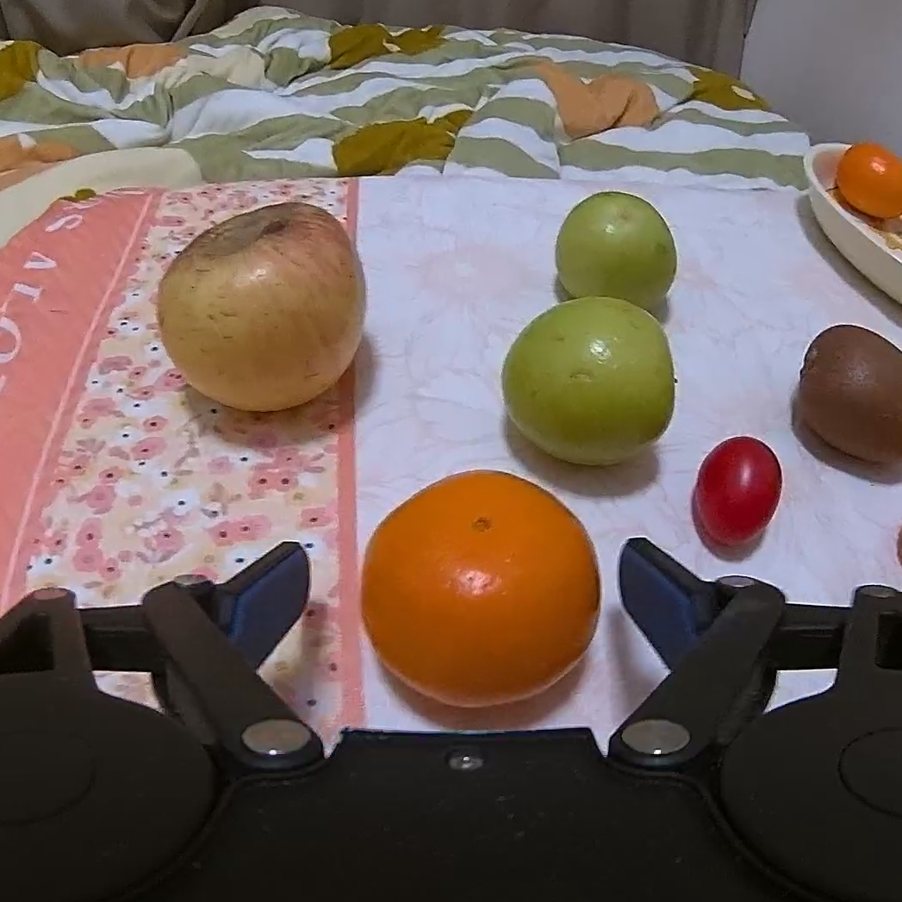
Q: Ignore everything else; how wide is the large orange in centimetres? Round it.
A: 5 cm.
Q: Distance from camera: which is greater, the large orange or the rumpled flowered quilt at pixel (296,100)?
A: The rumpled flowered quilt.
